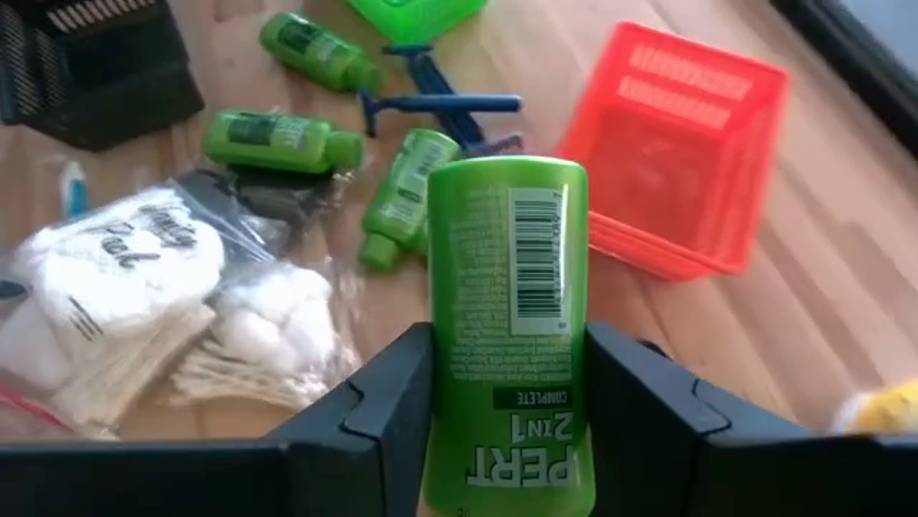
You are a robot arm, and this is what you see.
Is the black bin at (83,71) on the right-hand or left-hand side of the green mini bottle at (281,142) in this picture? Answer: left
Does the green mini bottle have a width larger than 0.06 metres? True or false? Answer: false
